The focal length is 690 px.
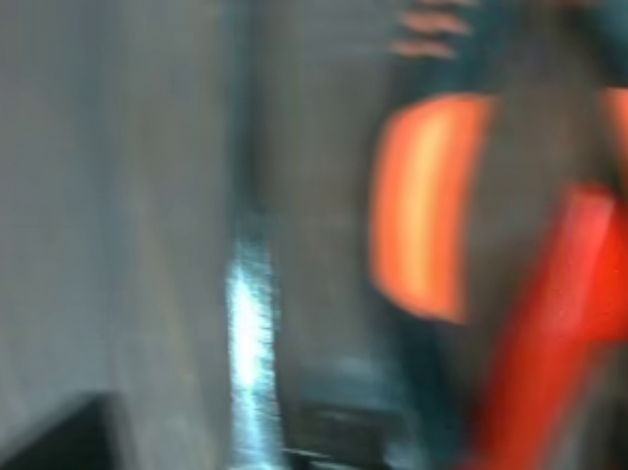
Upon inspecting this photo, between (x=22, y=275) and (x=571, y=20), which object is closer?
(x=571, y=20)

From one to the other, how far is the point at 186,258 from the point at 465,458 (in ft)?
0.222

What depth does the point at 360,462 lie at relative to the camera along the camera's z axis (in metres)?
0.149

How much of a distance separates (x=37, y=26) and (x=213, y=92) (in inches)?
1.37

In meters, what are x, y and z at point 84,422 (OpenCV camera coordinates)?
(-0.027, 0.022, 0.086)

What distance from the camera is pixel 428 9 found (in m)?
0.123

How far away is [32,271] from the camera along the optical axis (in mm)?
142

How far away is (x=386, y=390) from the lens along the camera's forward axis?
144 millimetres

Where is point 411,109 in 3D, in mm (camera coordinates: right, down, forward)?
(18, -23, 125)

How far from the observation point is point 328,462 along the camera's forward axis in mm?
149

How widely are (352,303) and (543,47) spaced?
0.062 metres

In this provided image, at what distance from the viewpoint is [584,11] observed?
4.63 inches

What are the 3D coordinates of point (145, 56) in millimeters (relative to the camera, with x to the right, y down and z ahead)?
(-31, -34, 130)

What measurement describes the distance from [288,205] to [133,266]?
33 mm

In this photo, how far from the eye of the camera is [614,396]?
0.139 meters

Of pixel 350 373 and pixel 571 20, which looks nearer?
pixel 571 20

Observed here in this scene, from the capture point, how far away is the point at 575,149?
0.129m

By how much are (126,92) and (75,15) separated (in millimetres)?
17

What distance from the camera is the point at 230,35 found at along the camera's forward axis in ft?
0.419
